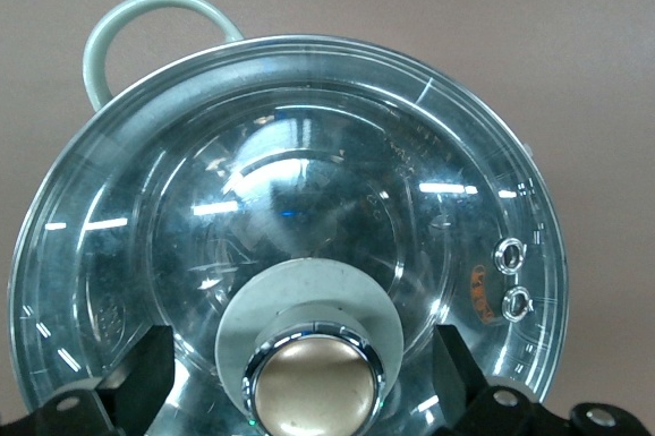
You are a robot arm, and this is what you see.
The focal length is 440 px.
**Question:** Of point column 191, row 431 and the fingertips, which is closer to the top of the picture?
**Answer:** the fingertips

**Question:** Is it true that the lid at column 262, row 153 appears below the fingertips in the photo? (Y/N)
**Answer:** N

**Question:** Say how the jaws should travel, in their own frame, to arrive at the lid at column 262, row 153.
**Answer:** left by 20 millimeters, up by 66 millimeters, forward by 35 millimeters

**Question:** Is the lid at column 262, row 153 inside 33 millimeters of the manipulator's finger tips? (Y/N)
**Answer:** N

